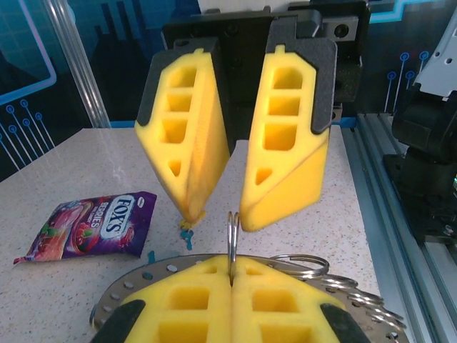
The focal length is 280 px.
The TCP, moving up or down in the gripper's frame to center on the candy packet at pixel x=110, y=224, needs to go 16.8 cm down.
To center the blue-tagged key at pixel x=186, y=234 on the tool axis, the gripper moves 6.5 cm left and 18.4 cm down.
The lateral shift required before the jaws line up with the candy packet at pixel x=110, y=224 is 17.0 cm left.
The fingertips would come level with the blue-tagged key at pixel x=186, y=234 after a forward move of 24.1 cm.
